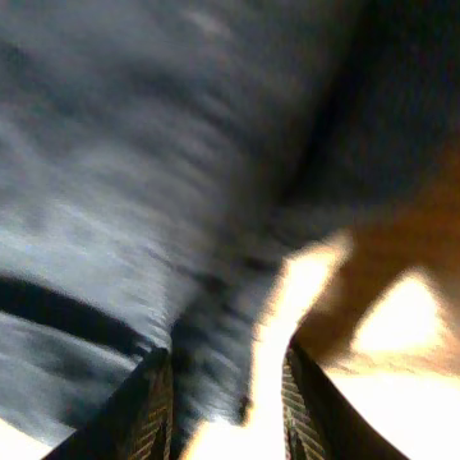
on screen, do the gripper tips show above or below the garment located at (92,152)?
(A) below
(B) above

(A) below

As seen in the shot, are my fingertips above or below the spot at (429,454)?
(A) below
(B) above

(B) above

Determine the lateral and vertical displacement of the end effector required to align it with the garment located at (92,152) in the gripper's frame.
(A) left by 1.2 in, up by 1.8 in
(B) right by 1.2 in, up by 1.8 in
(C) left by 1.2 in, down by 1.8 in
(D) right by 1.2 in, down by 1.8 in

(A) left by 1.2 in, up by 1.8 in

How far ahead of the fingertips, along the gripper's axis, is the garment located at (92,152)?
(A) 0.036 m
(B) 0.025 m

(B) 0.025 m

